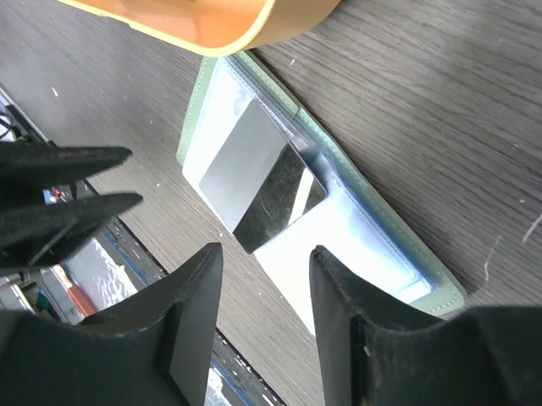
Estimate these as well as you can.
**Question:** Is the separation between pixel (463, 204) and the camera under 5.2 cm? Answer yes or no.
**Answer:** no

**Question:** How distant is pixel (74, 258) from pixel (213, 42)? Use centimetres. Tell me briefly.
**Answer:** They're about 73 cm apart.

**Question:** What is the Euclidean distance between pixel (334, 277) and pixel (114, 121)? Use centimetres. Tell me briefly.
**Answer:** 27 cm

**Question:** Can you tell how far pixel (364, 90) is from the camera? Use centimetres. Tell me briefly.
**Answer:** 13 cm, roughly.

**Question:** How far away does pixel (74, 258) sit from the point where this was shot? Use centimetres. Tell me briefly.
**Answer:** I'd say 72 cm.

